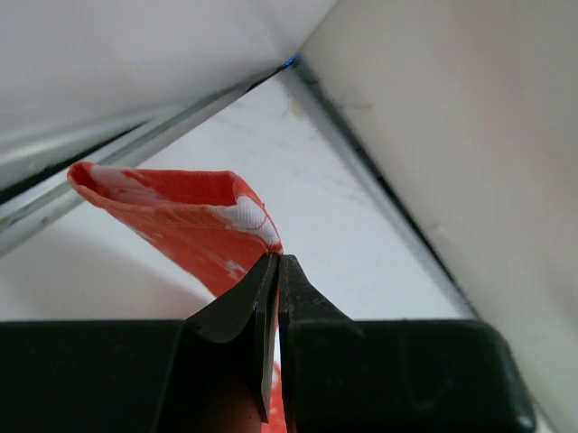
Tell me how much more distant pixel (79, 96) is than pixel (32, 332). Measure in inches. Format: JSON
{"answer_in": 8.6}
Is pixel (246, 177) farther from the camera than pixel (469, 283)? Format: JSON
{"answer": false}
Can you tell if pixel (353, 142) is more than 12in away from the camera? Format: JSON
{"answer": true}
